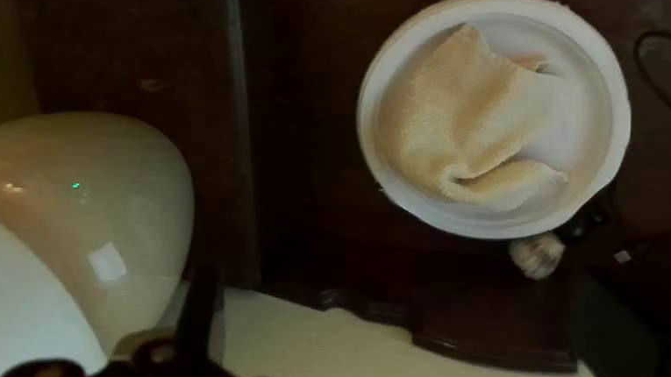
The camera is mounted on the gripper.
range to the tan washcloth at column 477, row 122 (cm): 63.6
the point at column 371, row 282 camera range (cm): 71.5
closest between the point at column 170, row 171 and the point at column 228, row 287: point at column 170, row 171
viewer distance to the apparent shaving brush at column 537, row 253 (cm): 70.6
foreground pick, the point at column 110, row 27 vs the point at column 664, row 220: point at column 110, row 27
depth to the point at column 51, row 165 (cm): 48.2
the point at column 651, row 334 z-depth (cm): 13.1
